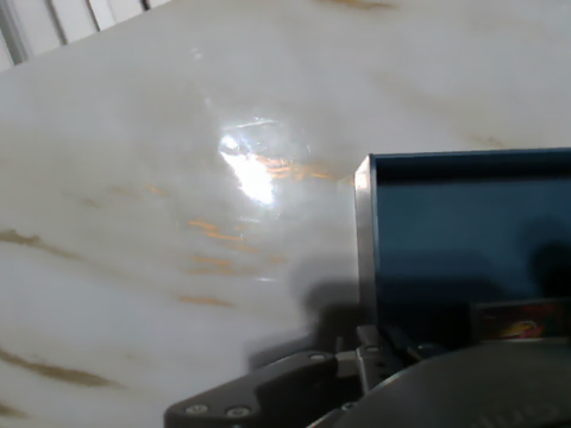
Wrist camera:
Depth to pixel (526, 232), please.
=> About 26.3cm
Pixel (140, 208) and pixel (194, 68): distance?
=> About 7.8cm
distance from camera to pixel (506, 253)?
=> About 26.3cm
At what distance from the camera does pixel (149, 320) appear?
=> About 27.6cm
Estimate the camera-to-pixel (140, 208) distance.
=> About 27.7cm
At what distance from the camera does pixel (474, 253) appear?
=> About 26.3cm
